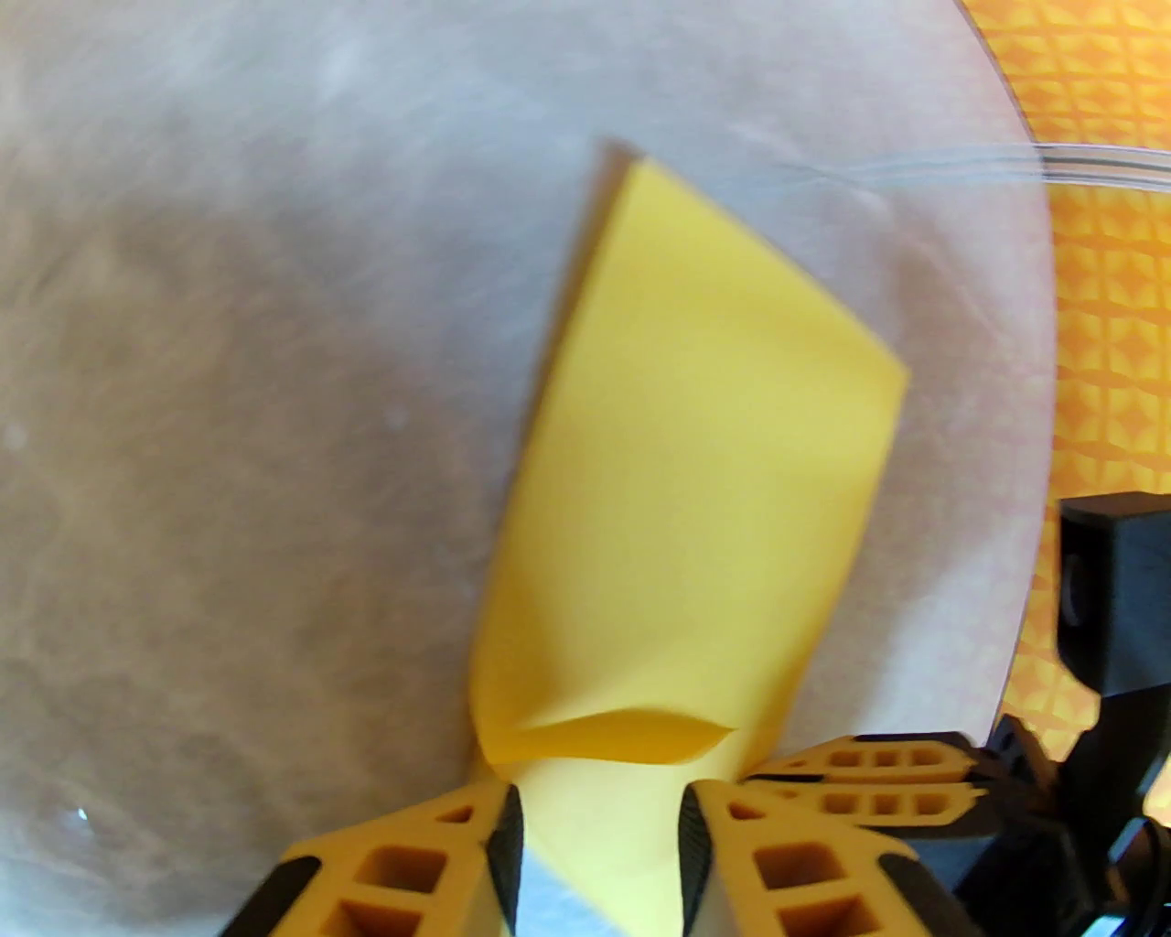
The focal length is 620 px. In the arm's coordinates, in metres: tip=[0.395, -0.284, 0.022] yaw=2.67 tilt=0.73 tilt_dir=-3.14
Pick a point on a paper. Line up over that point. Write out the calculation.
Paper: pixel (677, 474)
Spot straight below the gripper: (516, 751)
Error right in the image: about 0.034 m
Error up in the image: about 0.045 m
Image right, in the arm's axes = (cos(yaw), sin(yaw)) = (cos(2.67), sin(2.67)) = (-0.891, 0.454)
Image up, in the arm's axes = (-sin(yaw), cos(yaw)) = (-0.454, -0.891)
Move = error right * image right + error up * image up = 0.034 * (-0.891, 0.454) + 0.045 * (-0.454, -0.891) = (-0.051, -0.025) m
Target = tip + move = (0.395, -0.284) + (-0.051, -0.025) = (0.344, -0.309) m
Distance to move = sqrt((-0.051)^2 + (-0.025)^2) = 0.057 m
Lined up before moving (within 0.02 m)? 0.057 >= 0.02, so no
